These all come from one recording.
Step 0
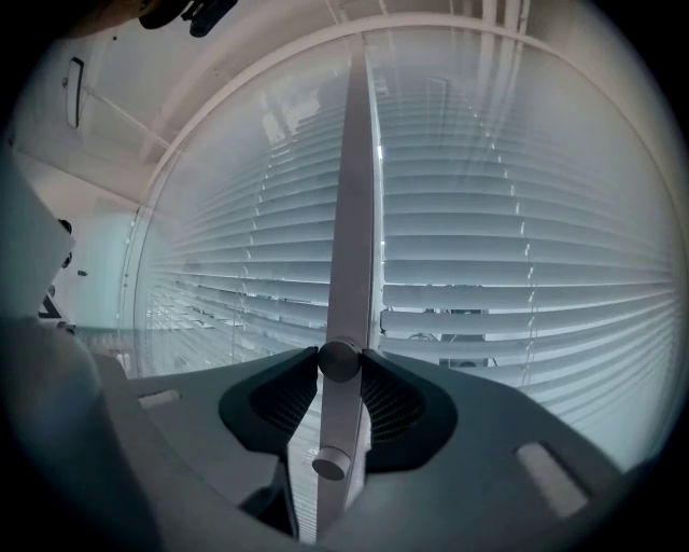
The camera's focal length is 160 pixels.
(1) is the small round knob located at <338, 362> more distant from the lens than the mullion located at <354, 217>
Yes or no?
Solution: No.
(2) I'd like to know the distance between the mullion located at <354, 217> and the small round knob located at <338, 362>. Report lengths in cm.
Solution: About 10.9 centimeters apart.
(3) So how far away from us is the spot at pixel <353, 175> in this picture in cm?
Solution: 13.2 centimeters.
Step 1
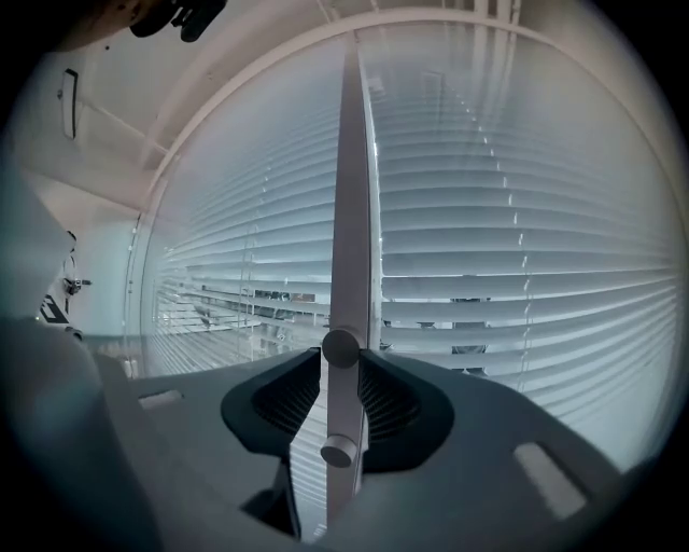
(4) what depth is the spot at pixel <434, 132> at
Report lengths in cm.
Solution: 15.2 centimeters, roughly.
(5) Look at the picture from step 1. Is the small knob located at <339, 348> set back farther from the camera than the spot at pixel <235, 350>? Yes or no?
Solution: No.
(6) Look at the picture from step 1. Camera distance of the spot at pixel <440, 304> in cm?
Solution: I'd estimate 13.2 centimeters.
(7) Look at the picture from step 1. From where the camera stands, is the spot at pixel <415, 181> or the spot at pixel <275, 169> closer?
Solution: That would be the spot at pixel <415, 181>.
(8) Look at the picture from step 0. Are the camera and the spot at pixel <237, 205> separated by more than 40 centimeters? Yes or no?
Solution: No.
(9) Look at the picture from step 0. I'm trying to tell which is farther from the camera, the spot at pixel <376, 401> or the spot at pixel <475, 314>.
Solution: the spot at pixel <475, 314>
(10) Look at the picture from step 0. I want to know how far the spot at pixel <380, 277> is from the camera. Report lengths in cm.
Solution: It's about 14.4 centimeters away.
